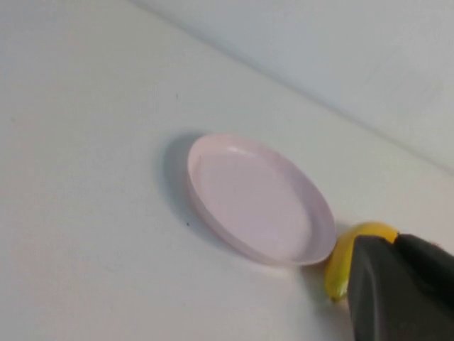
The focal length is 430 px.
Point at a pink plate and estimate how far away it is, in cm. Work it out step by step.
Pixel: (259, 199)
Edges: (188, 152), (330, 253)
Size in pixels = √((330 - 188)² + (253 - 152)²) = 174 px
True size ≈ 17.6 cm
Distance from the camera = focal length · true size / size in pixels = 430 · 17.6 / 174 = 43.5 cm
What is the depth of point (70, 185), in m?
0.354
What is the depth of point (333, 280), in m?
0.401
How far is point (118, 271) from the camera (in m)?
0.316
